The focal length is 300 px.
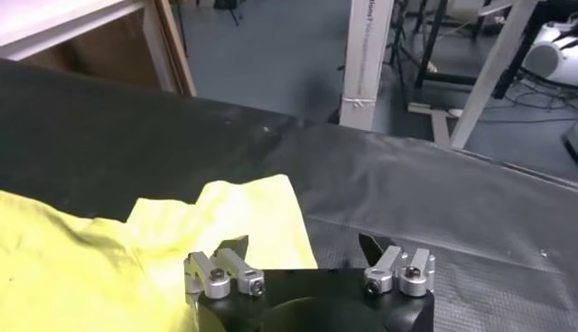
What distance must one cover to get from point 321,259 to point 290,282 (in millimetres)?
88

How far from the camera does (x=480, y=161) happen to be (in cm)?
31.9

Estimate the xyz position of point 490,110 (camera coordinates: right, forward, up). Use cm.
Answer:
(123.3, 180.7, 37.0)

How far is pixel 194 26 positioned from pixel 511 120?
2737mm

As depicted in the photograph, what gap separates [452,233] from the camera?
25.7cm

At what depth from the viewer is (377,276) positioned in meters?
0.154

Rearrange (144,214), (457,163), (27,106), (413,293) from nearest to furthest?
(413,293) → (144,214) → (457,163) → (27,106)

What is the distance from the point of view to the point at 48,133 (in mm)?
363

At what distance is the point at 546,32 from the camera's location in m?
2.004

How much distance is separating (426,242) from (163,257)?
0.219 metres

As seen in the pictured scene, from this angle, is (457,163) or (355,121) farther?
(355,121)

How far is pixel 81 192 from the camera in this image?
0.295 m

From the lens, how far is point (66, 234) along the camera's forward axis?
258mm

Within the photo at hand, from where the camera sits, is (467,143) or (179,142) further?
(467,143)

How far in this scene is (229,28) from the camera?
9.245 feet

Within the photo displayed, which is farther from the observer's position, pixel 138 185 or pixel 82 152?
pixel 82 152

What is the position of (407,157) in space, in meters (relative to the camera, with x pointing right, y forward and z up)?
(0.129, 0.325, 0.015)

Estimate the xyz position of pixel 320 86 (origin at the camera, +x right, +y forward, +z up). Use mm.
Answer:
(205, 2038, 581)

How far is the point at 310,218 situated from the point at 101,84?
15.40 inches

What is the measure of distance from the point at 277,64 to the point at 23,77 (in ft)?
6.423

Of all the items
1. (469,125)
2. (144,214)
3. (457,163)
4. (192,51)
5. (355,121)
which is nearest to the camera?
(144,214)

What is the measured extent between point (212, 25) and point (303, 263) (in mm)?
3130

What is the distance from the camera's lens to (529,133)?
1.643m
